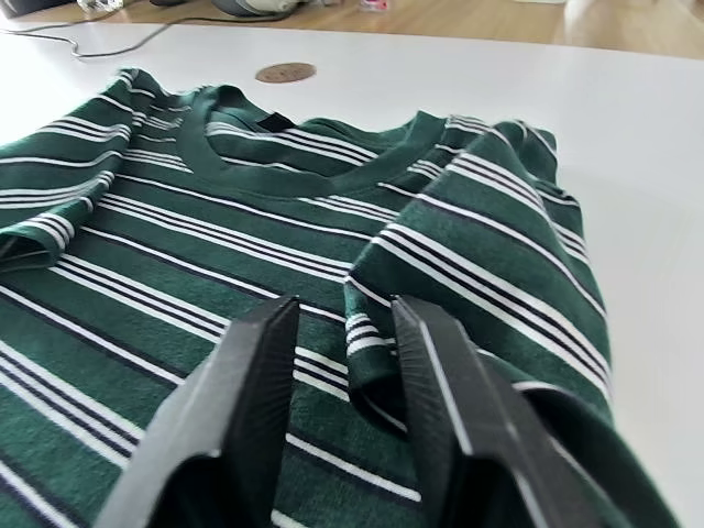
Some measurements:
Question: I want to know how far the spot at pixel (66, 286) is from the camera. Answer in centimeters. Round it.
Answer: Somewhere near 14 centimeters.

Question: I want to know how far the spot at pixel (261, 206) is from the camera. Answer in centimeters. Round it.
Answer: Somewhere near 16 centimeters.

Question: I want to know how far the spot at pixel (84, 108) is from the camera. Answer in centimeters. Round it.
Answer: Somewhere near 20 centimeters.

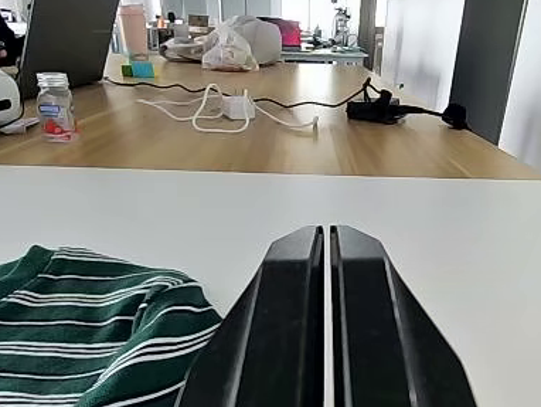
Question: I want to know how far the spot at pixel (252, 75) is from the camera. Answer in centimeters. Round it.
Answer: Somewhere near 133 centimeters.

Question: I want to know how far the spot at pixel (298, 237) is from the camera. Answer in centimeters. Round it.
Answer: Somewhere near 9 centimeters.

Question: I want to know how far the spot at pixel (88, 294) is from the camera. Answer in centimeters. Round it.
Answer: Somewhere near 26 centimeters.

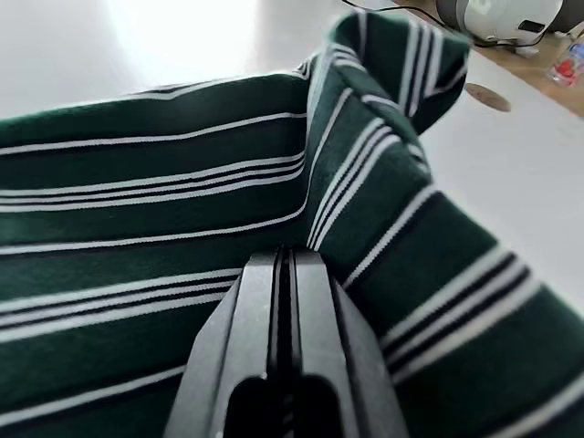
Question: I want to know how far the spot at pixel (511, 308) is from the camera. Answer in centimeters. Round it.
Answer: Somewhere near 7 centimeters.

Question: I want to know how far the spot at pixel (418, 323) is from the camera. Answer in centimeters. Round it.
Answer: Somewhere near 8 centimeters.

Question: I want to know how far the spot at pixel (370, 80) is from the camera. Answer in centimeters. Round it.
Answer: Somewhere near 8 centimeters.

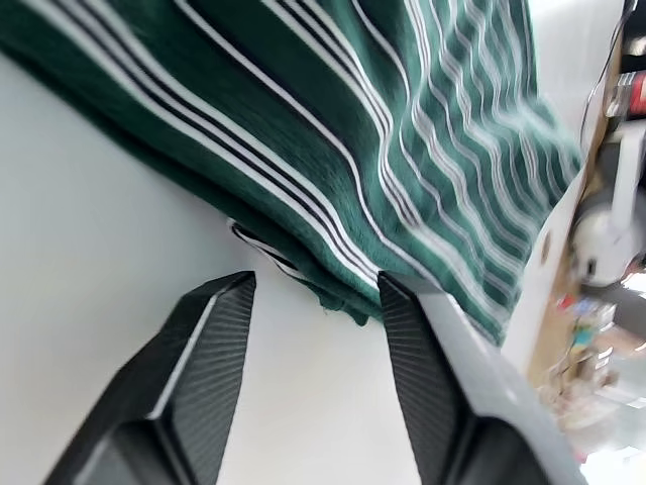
Question: I want to know how far the spot at pixel (258, 230) is from the camera. Answer in centimeters. Round it.
Answer: Somewhere near 9 centimeters.

Question: I want to know how far the spot at pixel (237, 34) is from the camera. Answer in centimeters. Round it.
Answer: Somewhere near 7 centimeters.

Question: I want to know how far the spot at pixel (162, 166) is from the camera. Answer in centimeters. Round it.
Answer: Somewhere near 8 centimeters.

